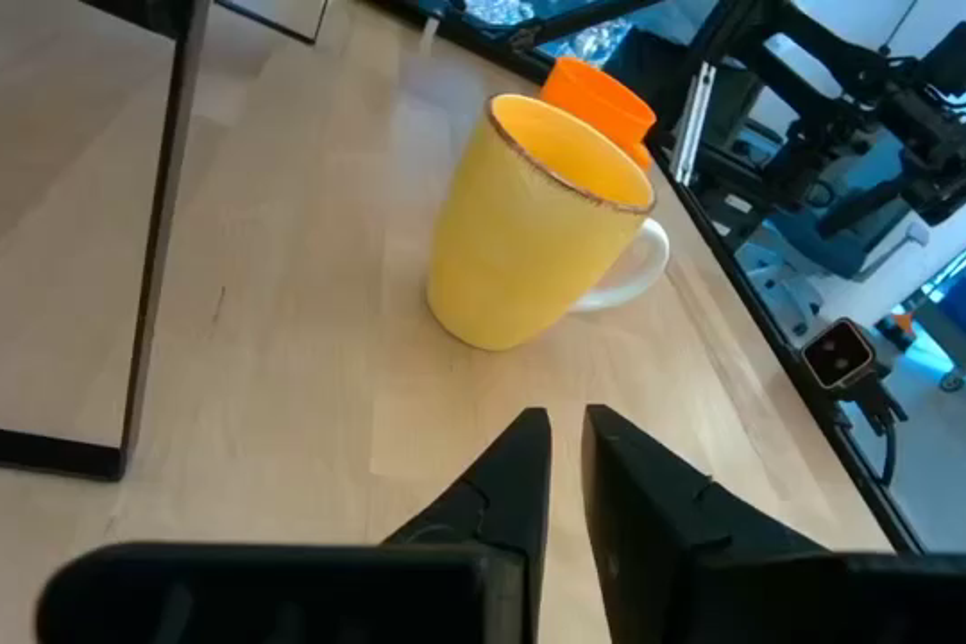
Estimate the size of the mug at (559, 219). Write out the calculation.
Physical size ≈ 11.6 cm
Endpoints: (511, 346), (594, 129)
Size in pixels = √((594 - 511)² + (346 - 129)²) = 232 px
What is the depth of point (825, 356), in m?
0.45
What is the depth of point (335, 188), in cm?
32.7
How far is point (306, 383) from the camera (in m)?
0.22
